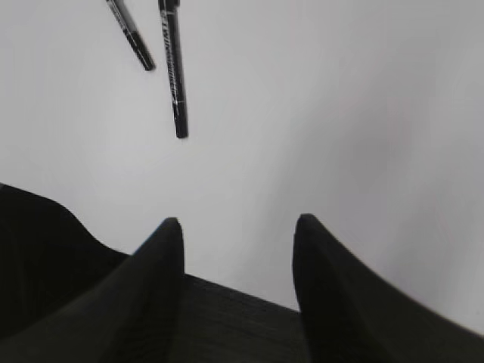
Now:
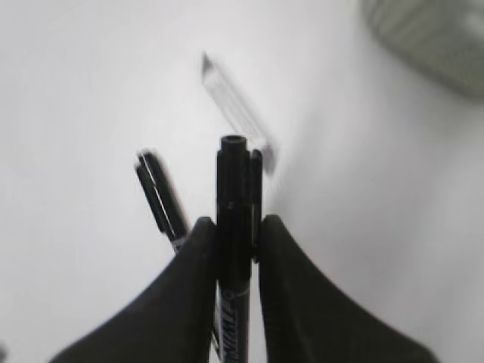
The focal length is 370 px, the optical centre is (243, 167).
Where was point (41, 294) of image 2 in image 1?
out of view
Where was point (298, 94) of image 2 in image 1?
out of view
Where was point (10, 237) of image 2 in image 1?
out of view
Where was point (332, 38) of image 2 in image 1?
out of view
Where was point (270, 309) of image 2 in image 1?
on the gripper
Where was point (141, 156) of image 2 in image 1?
out of view
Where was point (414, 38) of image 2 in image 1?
out of view
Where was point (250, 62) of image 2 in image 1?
out of view
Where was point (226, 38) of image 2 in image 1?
out of view
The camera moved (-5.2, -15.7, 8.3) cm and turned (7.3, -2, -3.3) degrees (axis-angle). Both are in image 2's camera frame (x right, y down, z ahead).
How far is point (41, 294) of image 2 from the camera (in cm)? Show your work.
In image 1: out of view, so can't triangulate
Depth by eye: about 20.9 cm
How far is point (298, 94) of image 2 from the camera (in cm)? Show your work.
In image 1: out of view, so can't triangulate
Depth by eye: about 18.9 cm
